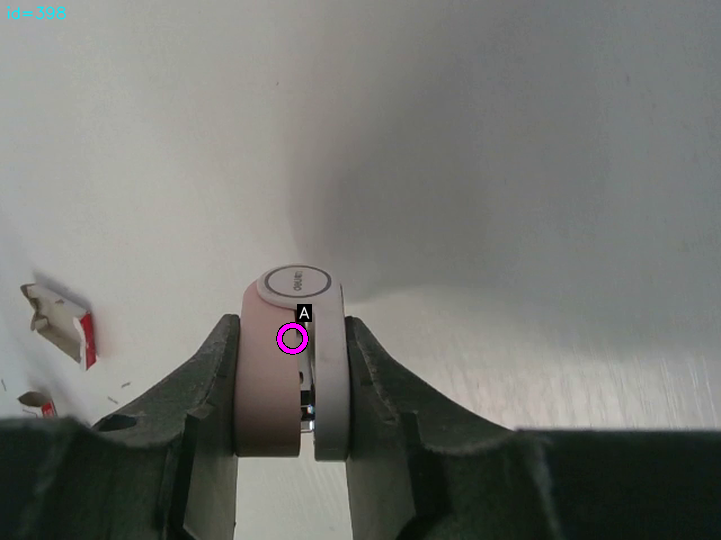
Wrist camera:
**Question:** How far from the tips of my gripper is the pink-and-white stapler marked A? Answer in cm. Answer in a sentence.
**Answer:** It's 2.5 cm.

